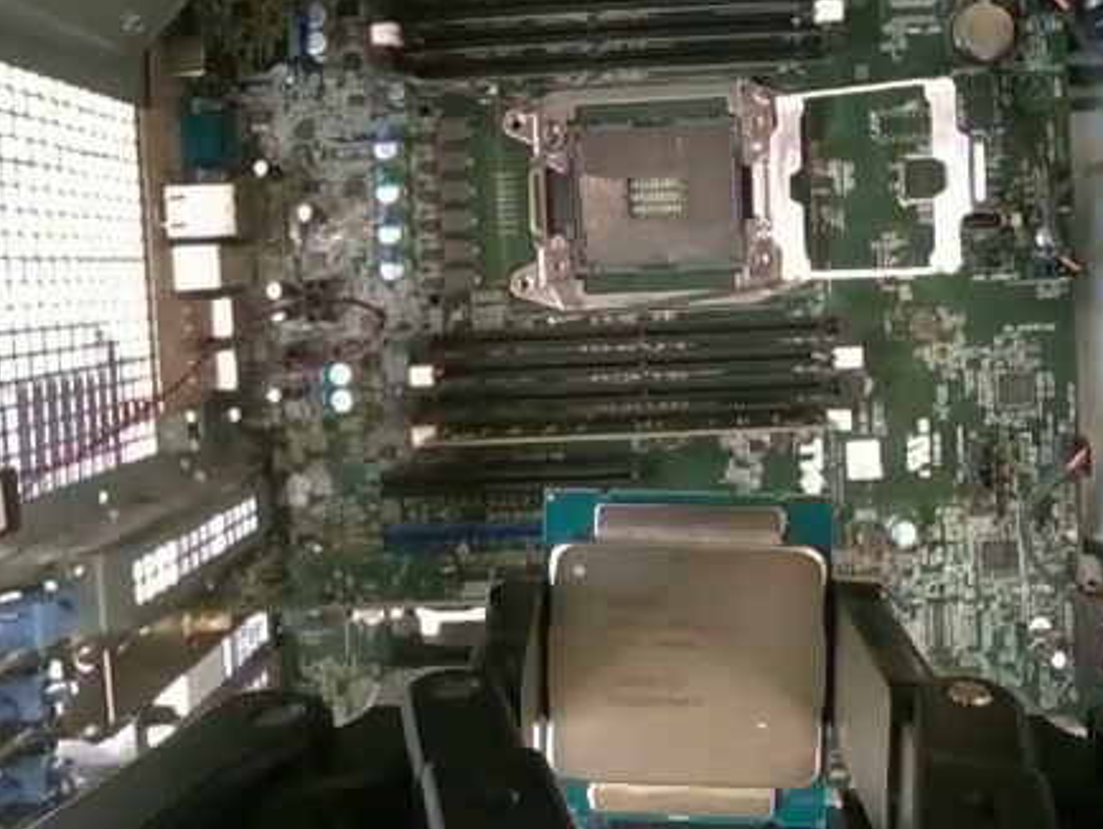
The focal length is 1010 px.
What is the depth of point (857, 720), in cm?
13.4
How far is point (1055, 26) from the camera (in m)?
0.343
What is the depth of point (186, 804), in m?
0.088
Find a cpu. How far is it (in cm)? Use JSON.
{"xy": [690, 677], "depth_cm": 15.5}
